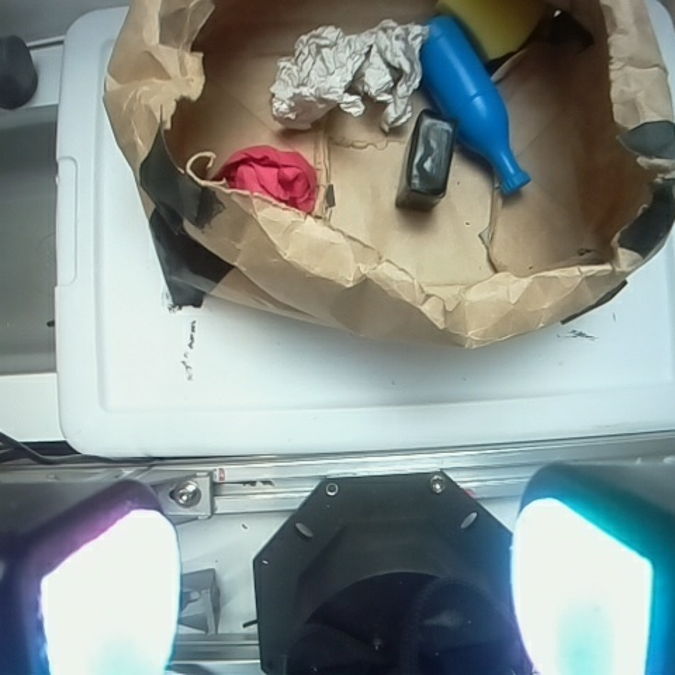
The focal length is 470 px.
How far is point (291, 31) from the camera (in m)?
0.285
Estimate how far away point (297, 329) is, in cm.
27.6
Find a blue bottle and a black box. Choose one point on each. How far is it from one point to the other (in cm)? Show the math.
Blue bottle: pixel (471, 96), depth: about 26.2 cm
Black box: pixel (429, 158), depth: about 25.0 cm
Gap across the image: about 5.1 cm
Depth gap = 26.2 - 25.0 = 1.2 cm
Straight-line distance = sqrt(gap across the image^2 + depth gap^2) = sqrt(5.1^2 + 1.2^2) = 5.2 cm
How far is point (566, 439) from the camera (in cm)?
27.2
